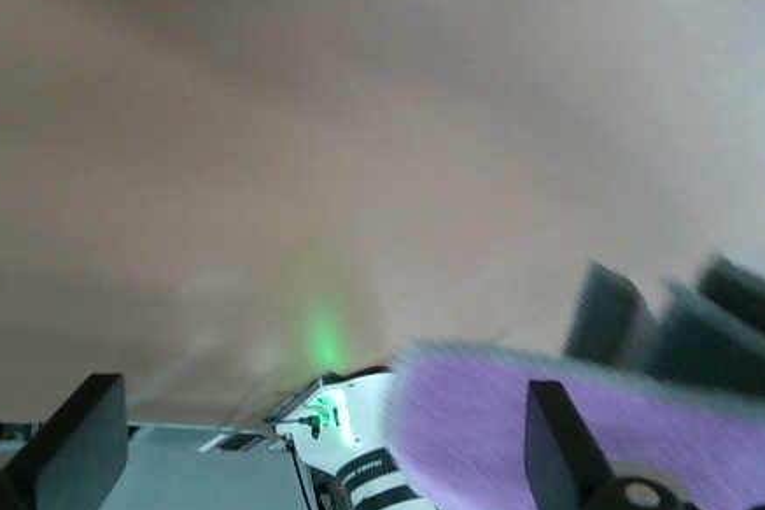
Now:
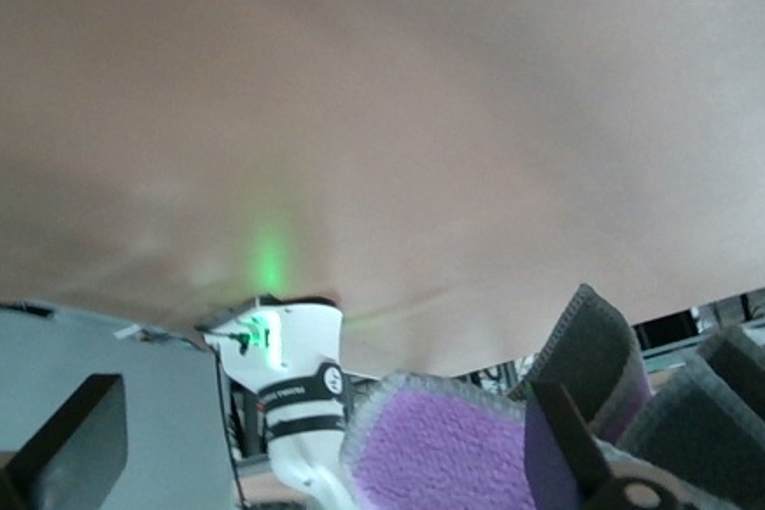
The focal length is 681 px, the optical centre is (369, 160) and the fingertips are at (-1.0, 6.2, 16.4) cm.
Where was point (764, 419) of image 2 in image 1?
[758, 332]
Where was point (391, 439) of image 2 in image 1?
[423, 409]
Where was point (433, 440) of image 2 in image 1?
[460, 403]
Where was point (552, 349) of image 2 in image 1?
[575, 327]
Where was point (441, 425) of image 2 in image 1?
[464, 388]
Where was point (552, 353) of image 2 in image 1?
[575, 330]
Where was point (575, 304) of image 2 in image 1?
[587, 281]
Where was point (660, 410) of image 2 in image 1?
[661, 341]
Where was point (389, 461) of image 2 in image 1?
[426, 431]
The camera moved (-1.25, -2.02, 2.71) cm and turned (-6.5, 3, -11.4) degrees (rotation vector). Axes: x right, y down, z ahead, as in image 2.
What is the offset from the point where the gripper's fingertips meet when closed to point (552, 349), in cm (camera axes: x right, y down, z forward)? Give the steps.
Same point in image 1: (575, 327)
Lens distortion: small
Corrected for the turn = (575, 327) rotated by (6.5, -3, 11.4) degrees = (504, 278)
Shift in y = 278 − 349 = -71 px
Pixels from centre = 278 − 160 = 118 px
Depth = (focal length × move down − pixels from centre × move ahead) / shift = (681 × (-2.02) − 118 × 2.71) / (-71) = (-1375.62 − 319.78) / (-71) = -1695.4 / (-71) = 23.9 cm
Right of the camera = (x − centre x) × depth / focal length = (552 − 369) × 23.9 / 681 = 6.4 cm
Down from the camera = (y − centre y) × depth / focal length = (349 − 160) × 23.9 / 681 = 6.6 cm
Offset = (right, down, depth) − fingertips = (6.4, 6.6, 23.9) − (-1.0, 6.2, 16.4) = (7.4, 0.4, 7.5) cm
Would closing now pinch that exact spot? no
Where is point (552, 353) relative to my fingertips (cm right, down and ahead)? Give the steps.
Same point in image 1: (575, 330)
Lens distortion: small
Corrected for the turn = (575, 330) rotated by (6.5, -3, 11.4) degrees = (504, 281)
Shift in y = 281 − 353 = -72 px
Pixels from centre = 281 − 160 = 121 px
Depth = (focal length × move down − pixels from centre × move ahead) / shift = (681 × (-2.02) − 121 × 2.71) / (-72) = (-1375.62 − 327.91) / (-72) = -1703.53 / (-72) = 23.7 cm
Right of the camera = (x − centre x) × depth / focal length = (552 − 369) × 23.7 / 681 = 6.4 cm
Down from the camera = (y − centre y) × depth / focal length = (353 − 160) × 23.7 / 681 = 6.7 cm
Offset = (right, down, depth) − fingertips = (6.4, 6.7, 23.7) − (-1.0, 6.2, 16.4) = (7.4, 0.5, 7.3) cm
Would closing now pinch that exact spot? no
